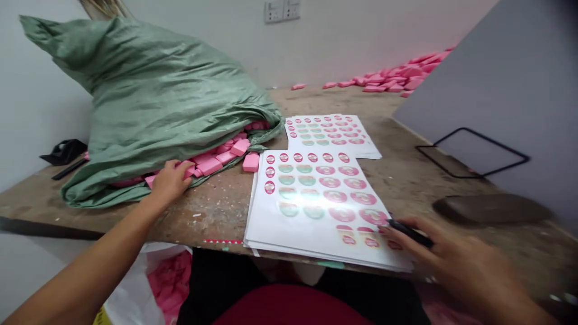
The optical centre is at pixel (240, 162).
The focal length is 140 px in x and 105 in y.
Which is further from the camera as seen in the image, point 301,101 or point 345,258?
point 301,101

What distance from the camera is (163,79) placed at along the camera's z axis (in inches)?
18.54

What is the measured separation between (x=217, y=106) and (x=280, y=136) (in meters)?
0.275

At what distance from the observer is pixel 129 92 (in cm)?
47.5

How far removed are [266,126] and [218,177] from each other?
30.2 cm

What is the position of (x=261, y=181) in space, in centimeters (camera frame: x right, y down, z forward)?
(5.4, 6.6, 36.5)

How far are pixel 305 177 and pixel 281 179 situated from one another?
0.059 m

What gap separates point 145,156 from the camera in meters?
0.382

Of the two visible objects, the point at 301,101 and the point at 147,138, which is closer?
the point at 147,138

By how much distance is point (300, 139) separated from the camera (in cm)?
51.6

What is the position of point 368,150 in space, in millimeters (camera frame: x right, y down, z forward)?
(391, -50, 430)

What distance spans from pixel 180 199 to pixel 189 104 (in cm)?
41.3

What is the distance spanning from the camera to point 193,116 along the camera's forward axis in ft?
1.563

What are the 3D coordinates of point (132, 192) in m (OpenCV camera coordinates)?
(-0.293, 0.110, 0.382)

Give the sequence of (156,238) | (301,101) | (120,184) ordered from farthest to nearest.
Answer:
(301,101) → (120,184) → (156,238)

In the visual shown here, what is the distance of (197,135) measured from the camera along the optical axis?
0.358m

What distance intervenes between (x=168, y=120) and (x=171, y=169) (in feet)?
0.802

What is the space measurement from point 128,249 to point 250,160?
0.350 m

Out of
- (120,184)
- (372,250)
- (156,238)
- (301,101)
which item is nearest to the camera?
(372,250)

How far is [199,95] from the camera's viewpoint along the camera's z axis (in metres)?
0.498

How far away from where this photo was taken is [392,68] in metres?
0.808

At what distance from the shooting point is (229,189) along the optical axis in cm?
38.7

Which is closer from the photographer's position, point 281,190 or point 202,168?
point 281,190
